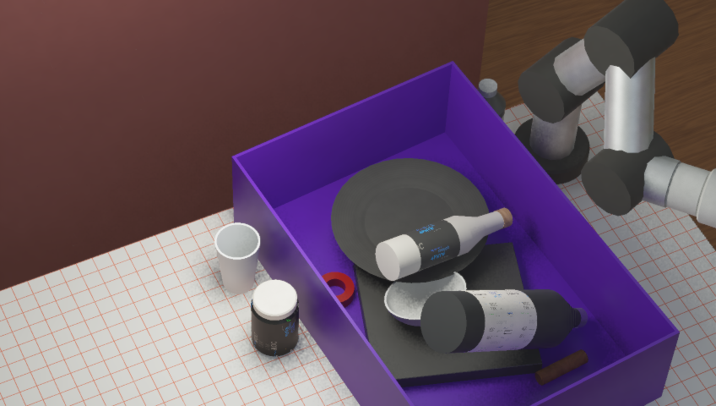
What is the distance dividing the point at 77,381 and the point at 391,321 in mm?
479

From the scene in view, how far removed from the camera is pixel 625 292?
2851 millimetres

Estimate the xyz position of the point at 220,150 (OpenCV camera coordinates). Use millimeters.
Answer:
(-253, -96, 3557)

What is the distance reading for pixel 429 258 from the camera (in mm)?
2885

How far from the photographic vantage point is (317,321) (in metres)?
2.885

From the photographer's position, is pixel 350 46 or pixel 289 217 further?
pixel 350 46

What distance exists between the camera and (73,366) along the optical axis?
2.893m

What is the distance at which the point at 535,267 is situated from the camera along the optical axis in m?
3.031

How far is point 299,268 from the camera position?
2862 millimetres

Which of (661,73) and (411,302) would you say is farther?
(661,73)

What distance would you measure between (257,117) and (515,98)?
81.4cm

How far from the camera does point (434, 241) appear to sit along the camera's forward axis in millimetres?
2889

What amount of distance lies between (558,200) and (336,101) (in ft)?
2.576

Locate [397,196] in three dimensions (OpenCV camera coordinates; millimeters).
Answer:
(62, -10, 3040)

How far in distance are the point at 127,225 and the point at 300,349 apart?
0.773 meters

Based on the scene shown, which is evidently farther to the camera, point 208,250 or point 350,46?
point 350,46

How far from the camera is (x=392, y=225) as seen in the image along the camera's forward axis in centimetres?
300.4
